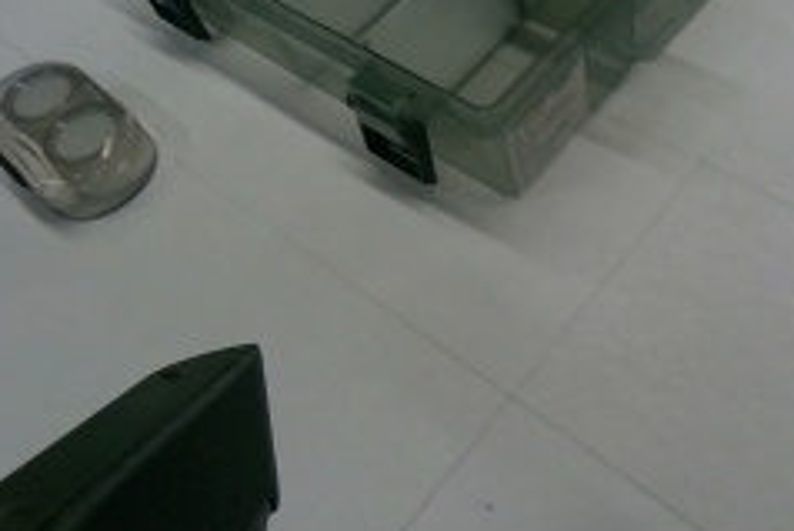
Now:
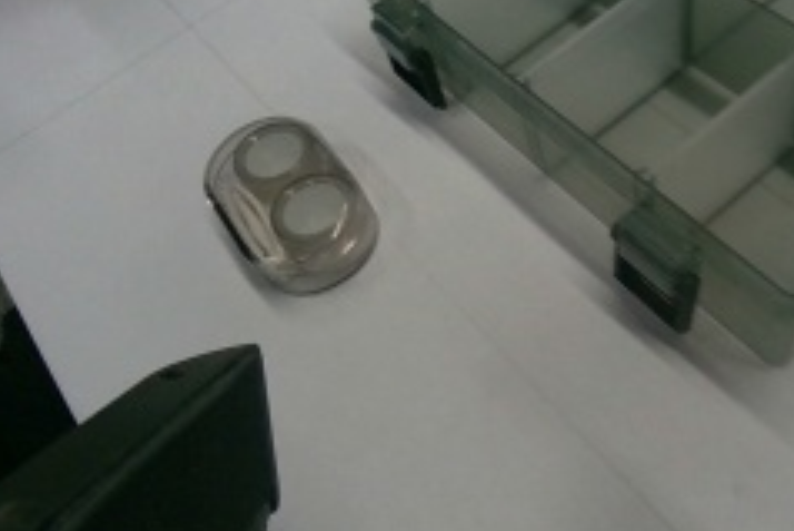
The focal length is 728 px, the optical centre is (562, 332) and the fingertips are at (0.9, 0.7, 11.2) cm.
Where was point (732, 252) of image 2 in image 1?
[439, 89]
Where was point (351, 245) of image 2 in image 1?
[126, 163]
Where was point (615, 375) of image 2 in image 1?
[379, 232]
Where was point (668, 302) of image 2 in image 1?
[410, 157]
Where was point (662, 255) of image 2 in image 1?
[384, 106]
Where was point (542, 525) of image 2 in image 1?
[324, 363]
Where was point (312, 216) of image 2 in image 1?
[83, 141]
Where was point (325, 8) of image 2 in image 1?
out of view
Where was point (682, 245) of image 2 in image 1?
[397, 92]
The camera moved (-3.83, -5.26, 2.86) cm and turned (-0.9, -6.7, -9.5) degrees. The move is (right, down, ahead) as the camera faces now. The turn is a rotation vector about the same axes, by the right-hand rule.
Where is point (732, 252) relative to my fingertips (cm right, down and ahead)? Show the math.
Match in image 1: (439, 89)
Lens distortion: small
With the camera's turn undone = (439, 89) rotated by (0.9, 6.7, 9.5) degrees = (567, 69)
Parallax in y = 69 − 252 = -183 px
Pixels from centre = 69 − 332 = -263 px
Depth = (focal length × move down − pixels from centre × move ahead) ÷ parallax = (728 × (-5.26) − (-263) × 2.86) ÷ (-183) = (-3829.28 − (-752.18)) ÷ (-183) = -3077.1 ÷ (-183) = 16.8 cm
Right of the camera = (x − centre x) × depth ÷ focal length = (732 − 562) × 16.8 ÷ 728 = 3.9 cm
Down from the camera = (y − centre y) × depth ÷ focal length = (252 − 332) × 16.8 ÷ 728 = -1.8 cm
From the fingertips = (right, down, depth) − fingertips = (3.9, -1.8, 16.8) − (0.9, 0.7, 11.2) = (3.0, -2.5, 5.6) cm
If I closed now, would that point be between the fingertips? no
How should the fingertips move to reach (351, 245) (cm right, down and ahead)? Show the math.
Match in image 1: (126, 163)
Lens distortion: small
With the camera's turn undone = (126, 163) rotated by (0.9, 6.7, 9.5) degrees = (265, 102)
Parallax in y = 102 − 245 = -143 px
Pixels from centre = 102 − 332 = -230 px
Depth = (focal length × move down − pixels from centre × move ahead) ÷ parallax = (728 × (-5.26) − (-230) × 2.86) ÷ (-143) = (-3829.28 − (-657.8)) ÷ (-143) = -3171.48 ÷ (-143) = 22.2 cm
Right of the camera = (x − centre x) × depth ÷ focal length = (351 − 562) × 22.2 ÷ 728 = -6.4 cm
Down from the camera = (y − centre y) × depth ÷ focal length = (245 − 332) × 22.2 ÷ 728 = -2.7 cm
From the fingertips = (right, down, depth) − fingertips = (-6.4, -2.7, 22.2) − (0.9, 0.7, 11.2) = (-7.3, -3.4, 11.0) cm
If I closed now, would that point be between the fingertips? no
